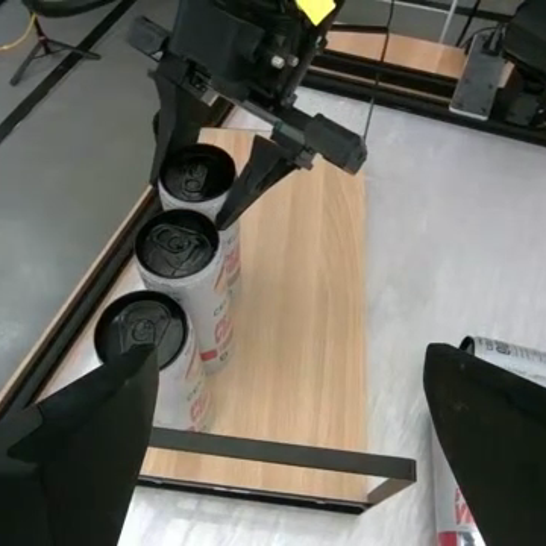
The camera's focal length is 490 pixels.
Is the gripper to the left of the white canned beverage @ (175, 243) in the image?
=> no
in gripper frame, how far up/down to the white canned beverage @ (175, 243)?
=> down by 32 mm
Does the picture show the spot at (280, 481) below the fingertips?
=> yes
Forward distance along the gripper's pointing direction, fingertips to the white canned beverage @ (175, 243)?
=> about 207 mm
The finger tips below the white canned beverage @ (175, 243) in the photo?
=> yes
